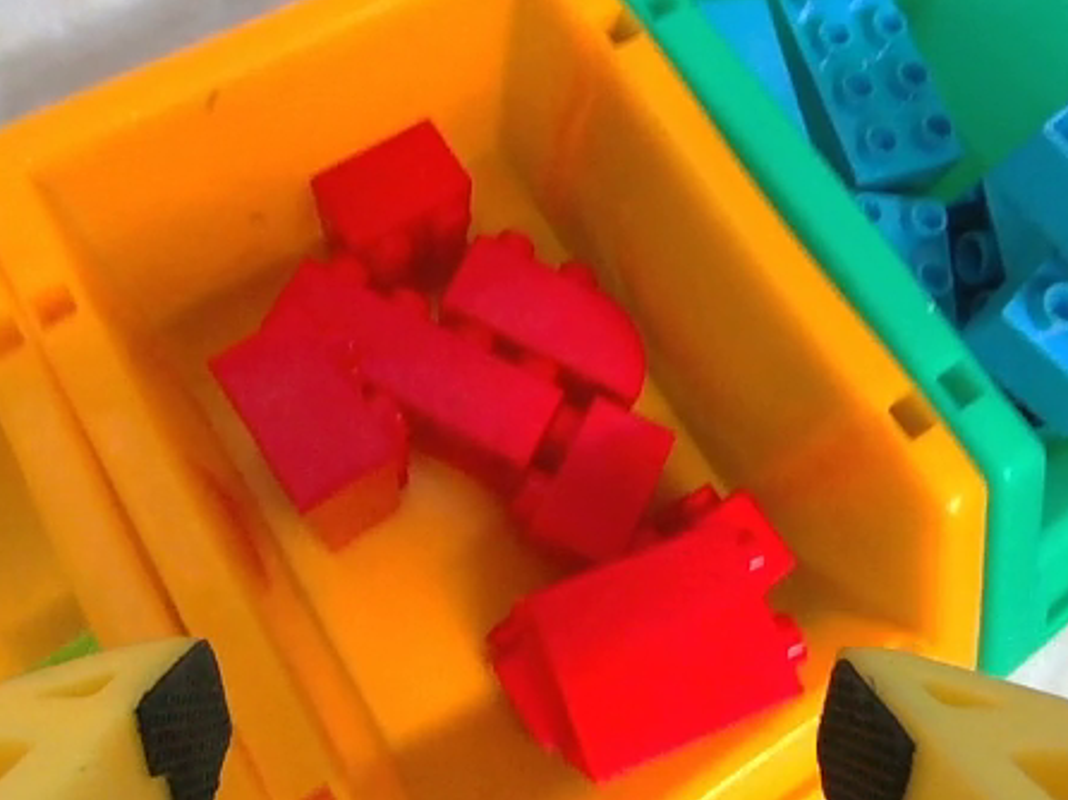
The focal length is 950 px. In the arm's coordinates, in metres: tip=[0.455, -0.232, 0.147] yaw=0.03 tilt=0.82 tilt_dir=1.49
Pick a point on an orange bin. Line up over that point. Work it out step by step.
Orange bin: at (719, 293)
Spot straight below the gripper: (451, 694)
Offset right in the image ≈ 0.046 m
Offset up in the image ≈ 0.074 m
Image right, in the arm's axes = (cos(yaw), sin(yaw)) = (cos(0.03), sin(0.03)) = (1.000, 0.030)
Image up, in the arm's axes = (-sin(yaw), cos(yaw)) = (-0.030, 1.000)
Move = offset right * image right + offset up * image up = 0.046 * (1.000, 0.030) + 0.074 * (-0.030, 1.000) = (0.044, 0.075) m
New position = tip + move = (0.455, -0.232) + (0.044, 0.075) = (0.499, -0.157) m
Distance to move = sqrt(0.044^2 + 0.075^2) = 0.087 m
Already lined up (within 0.02 m)? 0.087 >= 0.02, so no
